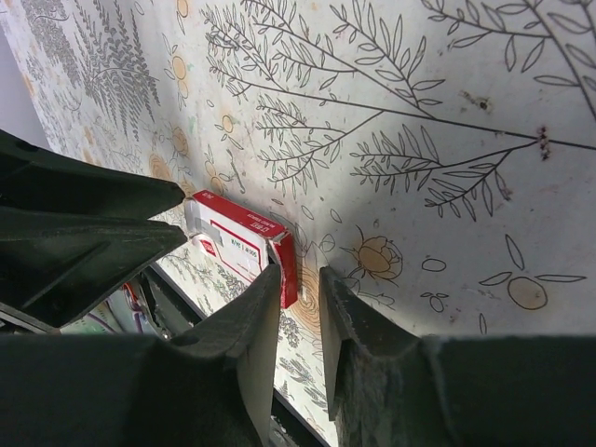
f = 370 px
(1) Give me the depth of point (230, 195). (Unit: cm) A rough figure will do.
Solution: 19
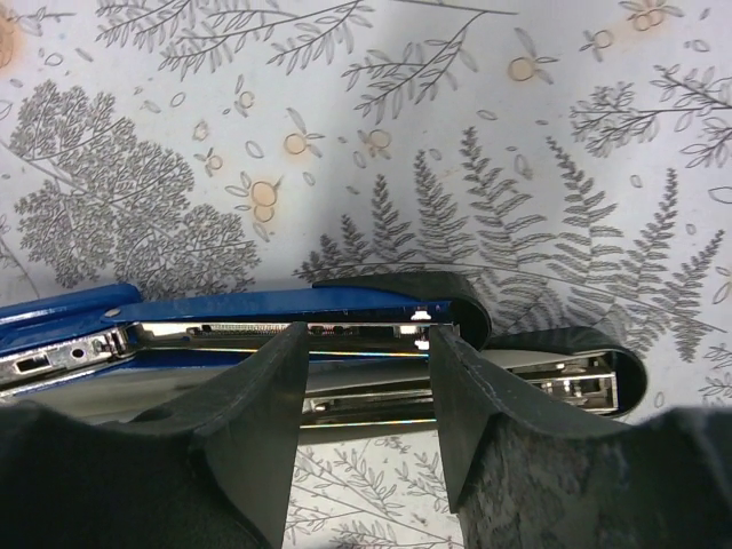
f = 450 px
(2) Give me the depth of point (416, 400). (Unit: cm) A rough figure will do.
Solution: 16
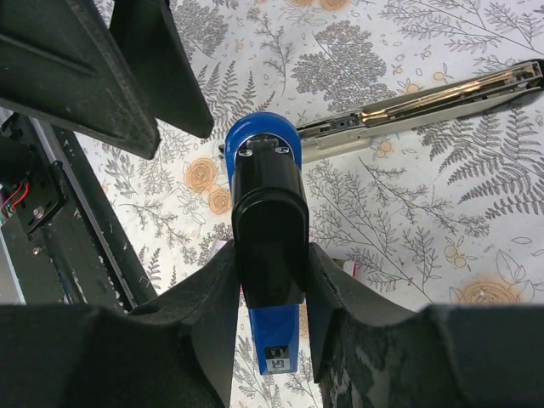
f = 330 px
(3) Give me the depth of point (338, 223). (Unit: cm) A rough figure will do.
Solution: 30
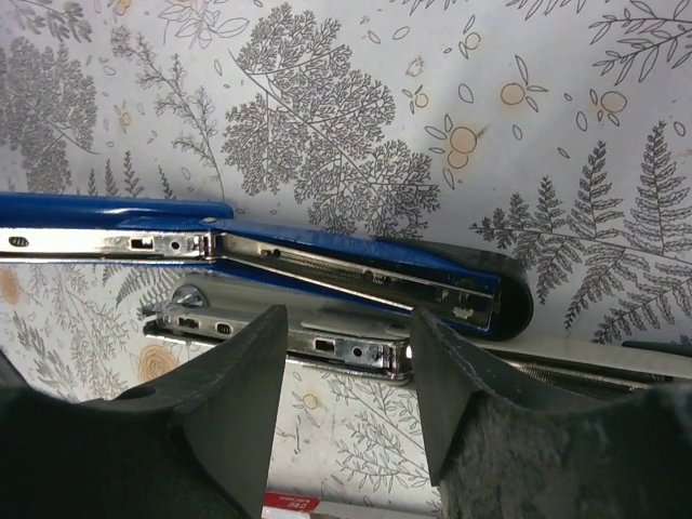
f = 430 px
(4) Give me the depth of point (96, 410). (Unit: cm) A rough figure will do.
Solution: 4
